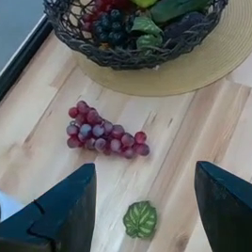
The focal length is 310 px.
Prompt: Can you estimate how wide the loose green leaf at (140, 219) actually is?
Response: 50 millimetres.

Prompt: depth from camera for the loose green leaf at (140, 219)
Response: 415 millimetres.

